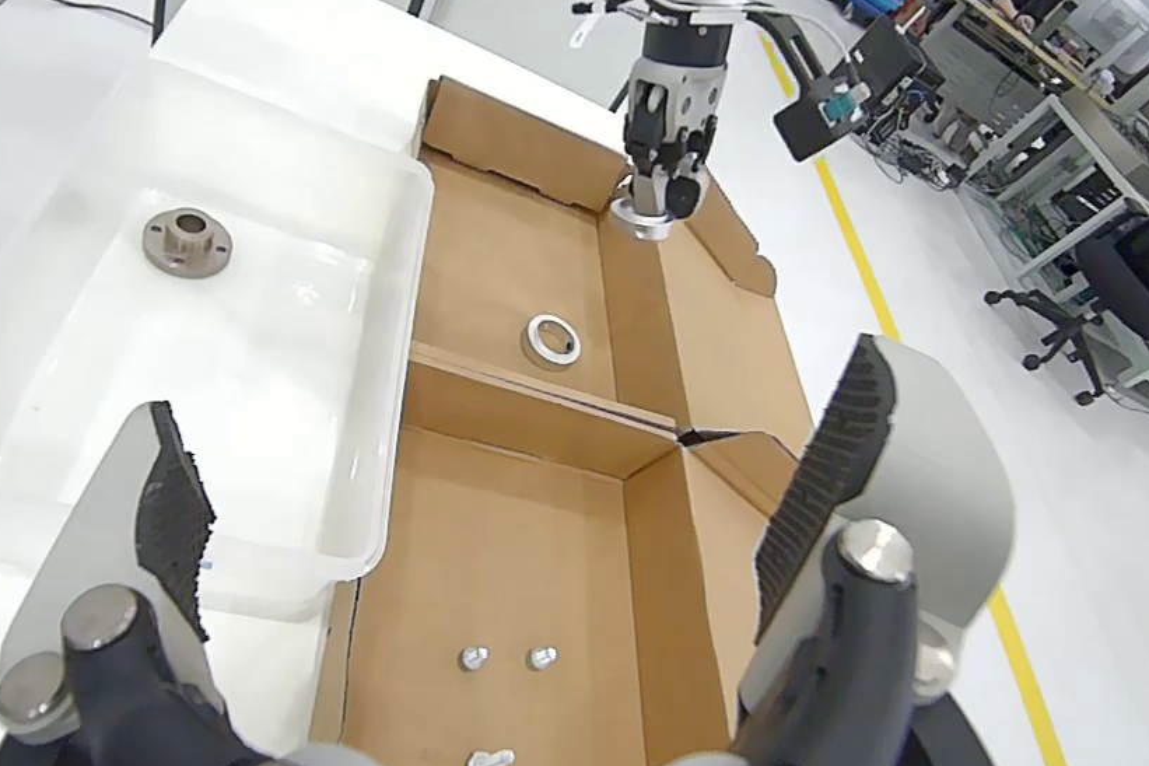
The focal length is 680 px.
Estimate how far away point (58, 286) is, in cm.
37.6
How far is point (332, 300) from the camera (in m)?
0.493
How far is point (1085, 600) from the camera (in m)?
2.067
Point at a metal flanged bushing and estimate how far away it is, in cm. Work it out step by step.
Location: (185, 242)
Endpoints: (182, 277), (191, 209)
Span in the image = sqrt((191 - 182)^2 + (277 - 209)^2) = 69 px
True span: about 4.7 cm
Distance from the camera = focal length * true span / span in the image = 680 * 4.7 / 69 = 46.3 cm
